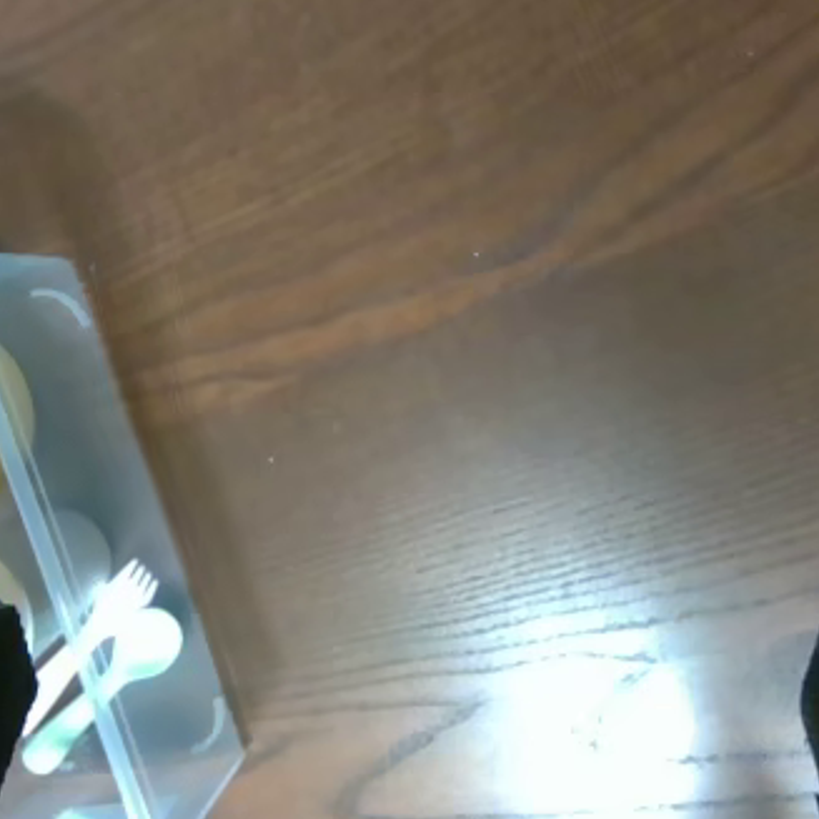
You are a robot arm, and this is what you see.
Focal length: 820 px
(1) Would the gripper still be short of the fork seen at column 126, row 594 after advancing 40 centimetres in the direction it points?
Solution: no
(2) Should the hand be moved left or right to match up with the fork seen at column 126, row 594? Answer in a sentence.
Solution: To center on the fork seen at column 126, row 594, the arm must translate left.
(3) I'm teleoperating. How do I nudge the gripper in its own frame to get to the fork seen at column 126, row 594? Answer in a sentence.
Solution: The hand-frame displacement from the fingertips to the fork seen at column 126, row 594 is 13.5 centimetres left, 18.3 centimetres down and 23.7 centimetres forward.
